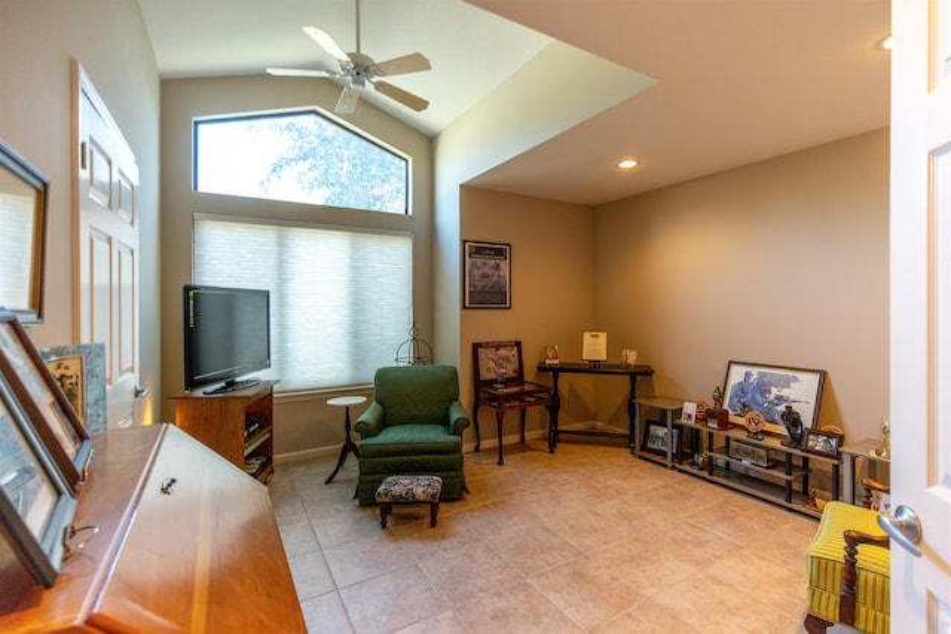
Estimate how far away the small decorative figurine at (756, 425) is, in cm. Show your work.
Edges: (755, 411), (755, 439)
Real span ≈ 21.4 cm
Span in the image = 439 − 411 = 28 px
Focal length ≈ 410 px
Distance = focal length × real span ÷ span in the image = 410 × 21.4 ÷ 28 = 313.4 cm
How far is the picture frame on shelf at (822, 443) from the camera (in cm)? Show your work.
Edges: (803, 437), (841, 446)
Real span ≈ 26.5 cm
Span in the image = √((841 − 803)² + (446 − 437)²) = 39 px
Distance = focal length × real span ÷ span in the image = 410 × 26.5 ÷ 39 = 278.6 cm
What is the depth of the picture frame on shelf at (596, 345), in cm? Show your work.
Edges: (594, 331), (594, 362)
Real span ≈ 33.1 cm
Span in the image = 362 − 331 = 31 px
Distance = focal length × real span ÷ span in the image = 410 × 33.1 ÷ 31 = 437.8 cm
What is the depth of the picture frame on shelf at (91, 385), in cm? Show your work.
Edges: (91, 344), (91, 434)
Real span ≈ 28.2 cm
Span in the image = 434 − 344 = 90 px
Distance = focal length × real span ÷ span in the image = 410 × 28.2 ÷ 90 = 128.5 cm
